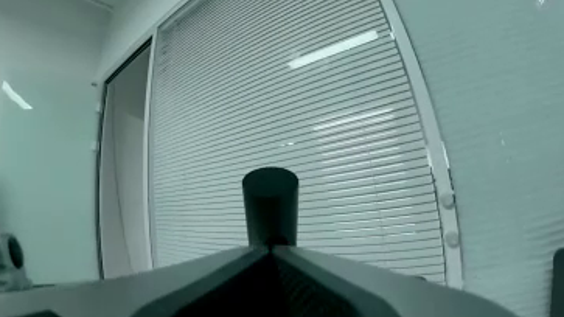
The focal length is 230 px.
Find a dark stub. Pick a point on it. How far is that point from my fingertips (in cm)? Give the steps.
Where the fingertips would meet: pixel (263, 247), depth ≈ 10.7 cm
Dark stub: pixel (268, 202), depth ≈ 15.6 cm
Ahead = object depth − fingertip depth = 15.6 − 10.7 = 4.9 cm
Right of the fingertips ≈ 0.0 cm
Down from the fingertips ≈ -0.8 cm
Straight-line distance = √(ahead² + right² + down²) = √(4.9² + 0.0² + (-0.8)²) = 5.0 cm
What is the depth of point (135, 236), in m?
1.881
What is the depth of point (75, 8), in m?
1.791
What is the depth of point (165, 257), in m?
1.002
